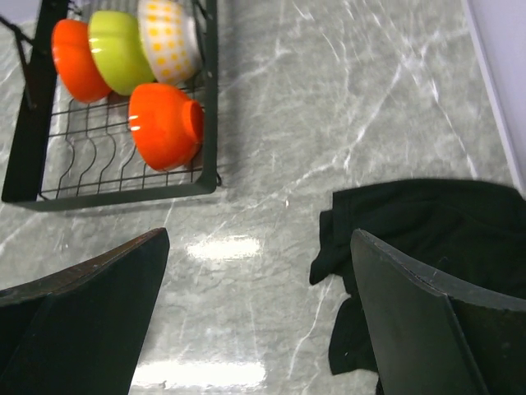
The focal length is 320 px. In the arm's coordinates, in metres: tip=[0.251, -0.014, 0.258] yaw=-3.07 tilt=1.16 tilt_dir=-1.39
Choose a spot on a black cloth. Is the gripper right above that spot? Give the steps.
Black cloth: at (461, 226)
Going straight down, the gripper lands at: (313, 265)
Error right in the picture ~ 0.155 m
Error up in the picture ~ 0.039 m
Picture right, in the arm's axes = (cos(yaw), sin(yaw)) = (cos(-3.07), sin(-3.07)) = (-0.997, -0.072)
Picture up, in the arm's axes = (-sin(yaw), cos(yaw)) = (0.072, -0.997)
Move = error right * picture right + error up * picture up = 0.155 * (-0.997, -0.072) + 0.039 * (0.072, -0.997) = (-0.152, -0.050) m
Goal = tip + move = (0.251, -0.014) + (-0.152, -0.050) = (0.099, -0.064) m
Distance to move = sqrt((-0.152)**2 + (-0.050)**2) = 0.160 m
Lined up (within 0.02 m)? 0.160 >= 0.02, so no
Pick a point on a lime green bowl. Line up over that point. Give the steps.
Lime green bowl: at (123, 66)
Going straight down, the gripper lands at: (313, 265)
Error right in the picture ~ -0.233 m
Error up in the picture ~ 0.253 m
Picture right, in the arm's axes = (cos(yaw), sin(yaw)) = (cos(-3.07), sin(-3.07)) = (-0.997, -0.072)
Picture up, in the arm's axes = (-sin(yaw), cos(yaw)) = (0.072, -0.997)
Move = error right * picture right + error up * picture up = -0.233 * (-0.997, -0.072) + 0.253 * (0.072, -0.997) = (0.251, -0.235) m
Goal = tip + move = (0.251, -0.014) + (0.251, -0.235) = (0.502, -0.249) m
Distance to move = sqrt(0.251**2 + (-0.235)**2) = 0.344 m
Already lined up (within 0.02 m)? 0.344 >= 0.02, so no
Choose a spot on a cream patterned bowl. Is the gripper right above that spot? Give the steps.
Cream patterned bowl: at (168, 36)
Going straight down, the gripper lands at: (313, 265)
Error right in the picture ~ -0.158 m
Error up in the picture ~ 0.269 m
Picture right, in the arm's axes = (cos(yaw), sin(yaw)) = (cos(-3.07), sin(-3.07)) = (-0.997, -0.072)
Picture up, in the arm's axes = (-sin(yaw), cos(yaw)) = (0.072, -0.997)
Move = error right * picture right + error up * picture up = -0.158 * (-0.997, -0.072) + 0.269 * (0.072, -0.997) = (0.177, -0.257) m
Goal = tip + move = (0.251, -0.014) + (0.177, -0.257) = (0.428, -0.271) m
Distance to move = sqrt(0.177**2 + (-0.257)**2) = 0.312 m
Lined up (within 0.02 m)? 0.312 >= 0.02, so no
